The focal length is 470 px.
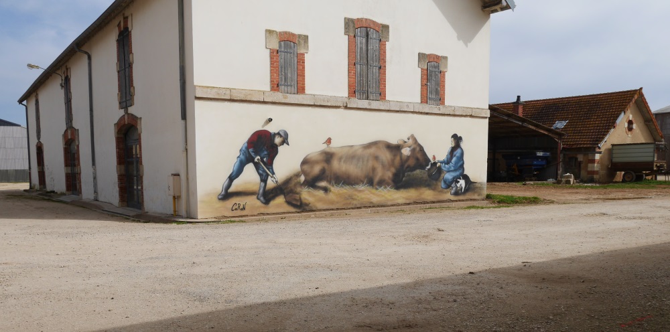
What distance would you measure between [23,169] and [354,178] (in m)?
38.1

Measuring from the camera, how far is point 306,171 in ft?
40.0

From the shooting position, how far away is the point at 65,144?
20.5 m

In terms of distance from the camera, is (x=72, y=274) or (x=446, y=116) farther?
(x=446, y=116)

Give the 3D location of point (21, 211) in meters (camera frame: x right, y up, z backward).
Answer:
(-9.35, -1.37, -14.05)

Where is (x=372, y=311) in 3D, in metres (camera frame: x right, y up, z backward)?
(0.33, -1.29, -4.16)

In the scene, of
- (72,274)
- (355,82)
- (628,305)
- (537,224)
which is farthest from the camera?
(355,82)

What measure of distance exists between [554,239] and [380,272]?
3.87m

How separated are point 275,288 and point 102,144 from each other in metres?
13.4

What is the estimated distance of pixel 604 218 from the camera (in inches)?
418

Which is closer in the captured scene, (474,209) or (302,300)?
(302,300)

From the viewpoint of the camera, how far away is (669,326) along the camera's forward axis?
365cm

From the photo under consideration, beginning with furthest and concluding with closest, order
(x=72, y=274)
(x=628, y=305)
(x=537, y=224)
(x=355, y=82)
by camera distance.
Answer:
1. (x=355, y=82)
2. (x=537, y=224)
3. (x=72, y=274)
4. (x=628, y=305)

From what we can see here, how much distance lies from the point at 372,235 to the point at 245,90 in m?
4.88

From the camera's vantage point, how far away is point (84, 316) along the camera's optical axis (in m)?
4.10

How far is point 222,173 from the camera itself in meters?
11.0

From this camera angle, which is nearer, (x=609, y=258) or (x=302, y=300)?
(x=302, y=300)

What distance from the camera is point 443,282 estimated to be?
5094 mm

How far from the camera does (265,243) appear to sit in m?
7.80

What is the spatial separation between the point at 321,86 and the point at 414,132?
336 cm

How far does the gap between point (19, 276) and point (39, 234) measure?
4.16 metres

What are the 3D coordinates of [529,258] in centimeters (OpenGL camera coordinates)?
(265, -126, -641)

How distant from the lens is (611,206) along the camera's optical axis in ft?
43.2
